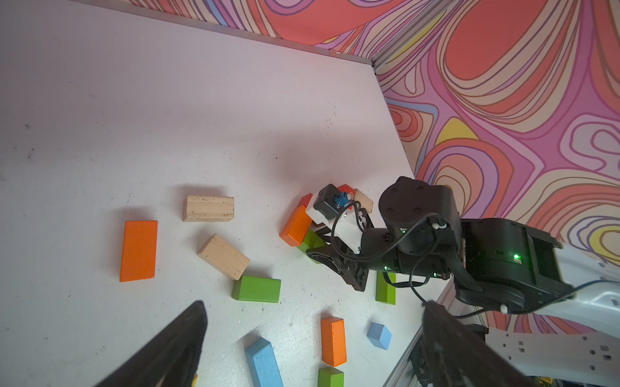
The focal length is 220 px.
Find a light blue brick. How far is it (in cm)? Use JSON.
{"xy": [379, 336], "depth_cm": 40.9}
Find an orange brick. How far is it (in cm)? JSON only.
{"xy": [140, 231], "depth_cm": 24.0}
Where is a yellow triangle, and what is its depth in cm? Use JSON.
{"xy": [455, 129], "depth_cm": 65.7}
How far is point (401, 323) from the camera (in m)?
0.492
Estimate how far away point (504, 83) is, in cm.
55.6
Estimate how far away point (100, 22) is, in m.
0.296
